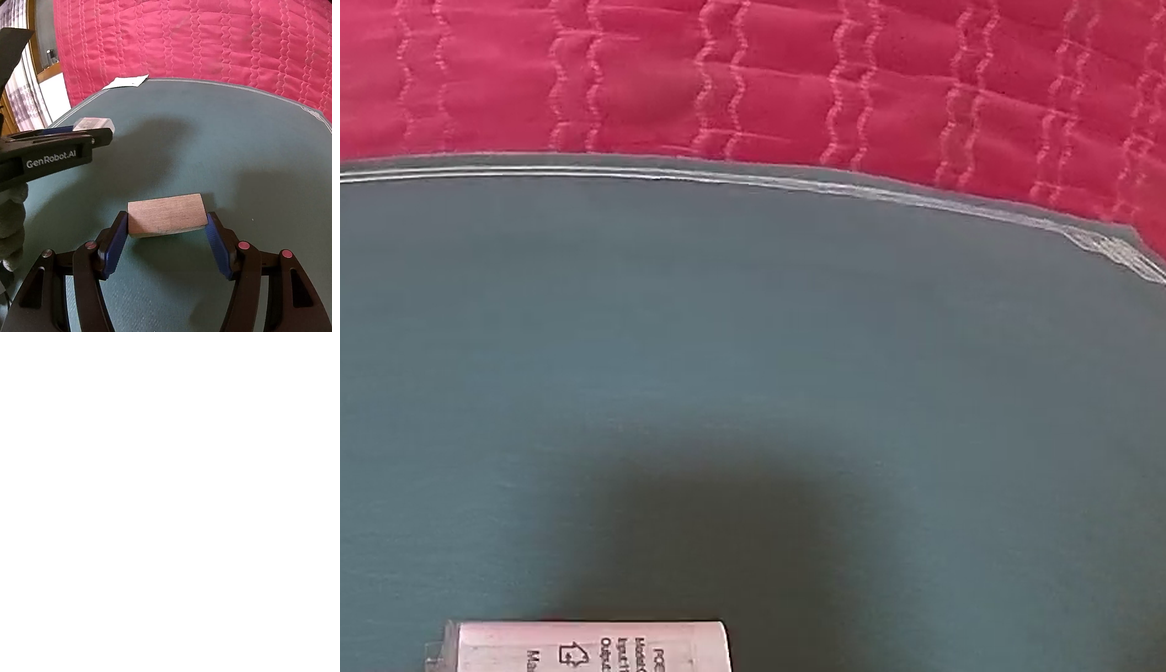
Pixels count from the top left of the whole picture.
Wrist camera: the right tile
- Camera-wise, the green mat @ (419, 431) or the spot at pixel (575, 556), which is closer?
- Closer: the spot at pixel (575, 556)
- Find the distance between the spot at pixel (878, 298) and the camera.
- That's 37.4 centimetres.
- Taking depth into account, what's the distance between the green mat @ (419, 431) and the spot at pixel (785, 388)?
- Approximately 13.5 centimetres.
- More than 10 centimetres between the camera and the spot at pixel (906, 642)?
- yes
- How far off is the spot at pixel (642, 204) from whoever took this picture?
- Maybe 42.0 centimetres.
